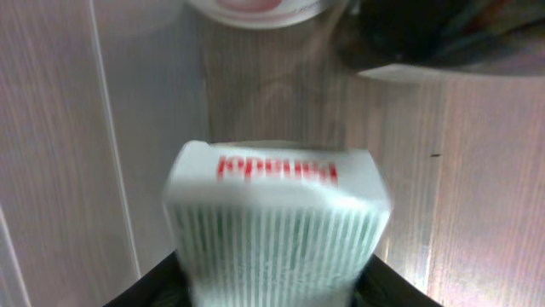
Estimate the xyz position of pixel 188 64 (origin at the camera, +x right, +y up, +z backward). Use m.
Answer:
(-0.042, 0.044, -0.135)

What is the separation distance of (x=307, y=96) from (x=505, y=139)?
0.093 meters

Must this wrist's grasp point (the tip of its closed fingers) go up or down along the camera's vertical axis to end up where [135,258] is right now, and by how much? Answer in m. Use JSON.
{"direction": "down", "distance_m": 0.031}

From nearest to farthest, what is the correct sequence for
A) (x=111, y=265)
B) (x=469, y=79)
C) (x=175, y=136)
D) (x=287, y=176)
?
(x=287, y=176), (x=469, y=79), (x=175, y=136), (x=111, y=265)

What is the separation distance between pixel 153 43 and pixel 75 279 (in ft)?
0.534

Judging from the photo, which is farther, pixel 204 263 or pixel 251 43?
pixel 251 43

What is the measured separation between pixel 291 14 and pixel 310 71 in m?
0.026

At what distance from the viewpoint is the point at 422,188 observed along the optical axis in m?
0.136

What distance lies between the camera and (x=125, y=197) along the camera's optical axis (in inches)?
6.31

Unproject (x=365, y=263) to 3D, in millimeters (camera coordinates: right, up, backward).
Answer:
(24, -28, -71)

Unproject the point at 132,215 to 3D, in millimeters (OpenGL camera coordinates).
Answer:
(-84, -36, -163)

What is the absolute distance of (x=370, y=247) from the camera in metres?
0.065

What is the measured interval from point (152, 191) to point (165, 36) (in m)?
0.083

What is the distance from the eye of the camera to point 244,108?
0.449 ft

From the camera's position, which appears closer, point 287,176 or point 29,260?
point 287,176

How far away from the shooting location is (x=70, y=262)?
179 mm

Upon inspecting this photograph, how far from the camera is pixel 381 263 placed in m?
0.073

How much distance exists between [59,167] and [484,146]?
228 millimetres

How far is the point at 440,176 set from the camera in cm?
13.4

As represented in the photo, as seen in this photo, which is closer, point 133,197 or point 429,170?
point 429,170

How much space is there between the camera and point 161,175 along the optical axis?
6.04 inches

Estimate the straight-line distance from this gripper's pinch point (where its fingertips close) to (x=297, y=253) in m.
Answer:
0.033

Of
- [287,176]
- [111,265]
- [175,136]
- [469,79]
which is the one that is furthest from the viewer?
[111,265]

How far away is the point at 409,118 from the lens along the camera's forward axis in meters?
0.128

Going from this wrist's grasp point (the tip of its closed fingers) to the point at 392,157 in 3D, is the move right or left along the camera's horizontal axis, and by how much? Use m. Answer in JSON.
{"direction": "right", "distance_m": 0.059}

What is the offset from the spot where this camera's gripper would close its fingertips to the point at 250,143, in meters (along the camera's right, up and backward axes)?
(-0.011, 0.039, -0.045)

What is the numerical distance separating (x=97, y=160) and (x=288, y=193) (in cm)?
14.1
